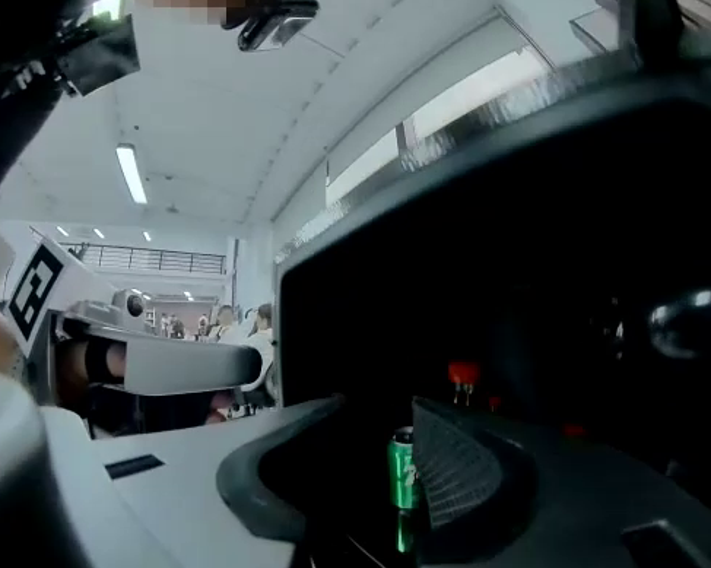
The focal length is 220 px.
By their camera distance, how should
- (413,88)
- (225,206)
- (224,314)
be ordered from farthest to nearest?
(225,206)
(224,314)
(413,88)

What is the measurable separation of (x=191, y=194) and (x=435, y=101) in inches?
128.76

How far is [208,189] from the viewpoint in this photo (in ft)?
8.695

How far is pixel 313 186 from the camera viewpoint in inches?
82.51

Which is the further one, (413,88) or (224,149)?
(224,149)

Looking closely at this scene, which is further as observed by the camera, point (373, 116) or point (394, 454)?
point (373, 116)

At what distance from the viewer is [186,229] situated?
305.2 centimetres

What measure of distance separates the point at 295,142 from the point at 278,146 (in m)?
0.368

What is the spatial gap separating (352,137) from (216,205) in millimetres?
2573

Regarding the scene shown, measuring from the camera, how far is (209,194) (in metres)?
2.780

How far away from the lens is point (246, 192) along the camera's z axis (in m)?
2.875

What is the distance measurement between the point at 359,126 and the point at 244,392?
224.4 cm

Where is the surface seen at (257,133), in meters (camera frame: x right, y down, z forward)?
(-1.014, -1.515, 1.919)

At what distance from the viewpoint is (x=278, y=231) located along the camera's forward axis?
2.899 metres

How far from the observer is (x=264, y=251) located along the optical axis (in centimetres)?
308.6

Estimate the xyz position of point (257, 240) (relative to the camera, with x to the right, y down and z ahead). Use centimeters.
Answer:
(-143.5, -63.9, 309.4)

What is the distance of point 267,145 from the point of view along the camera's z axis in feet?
6.879

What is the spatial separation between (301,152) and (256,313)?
1524 mm

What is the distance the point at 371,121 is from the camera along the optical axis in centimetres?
139.2

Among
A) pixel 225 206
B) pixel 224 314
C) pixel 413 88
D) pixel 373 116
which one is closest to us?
pixel 413 88

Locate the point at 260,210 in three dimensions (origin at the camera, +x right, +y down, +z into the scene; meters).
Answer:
(-1.439, -1.096, 3.145)

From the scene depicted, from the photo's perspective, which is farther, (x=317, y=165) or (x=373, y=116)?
(x=317, y=165)

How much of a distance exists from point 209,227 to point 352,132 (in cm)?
301.7
